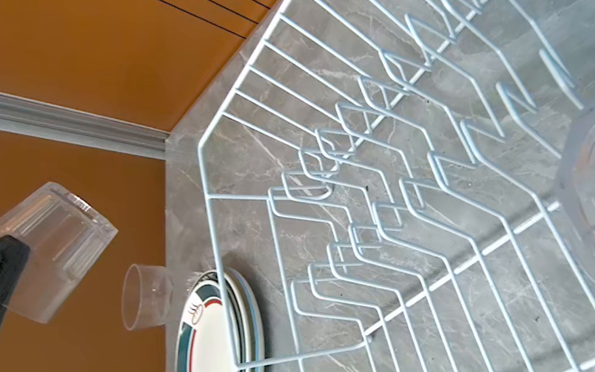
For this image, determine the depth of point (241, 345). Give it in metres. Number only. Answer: 0.477
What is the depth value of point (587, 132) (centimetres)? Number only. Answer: 12.4
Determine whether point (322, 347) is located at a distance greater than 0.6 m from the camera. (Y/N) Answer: N
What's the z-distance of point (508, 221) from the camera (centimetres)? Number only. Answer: 25.9
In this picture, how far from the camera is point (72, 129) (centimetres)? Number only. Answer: 86.3
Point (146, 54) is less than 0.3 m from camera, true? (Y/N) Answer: N
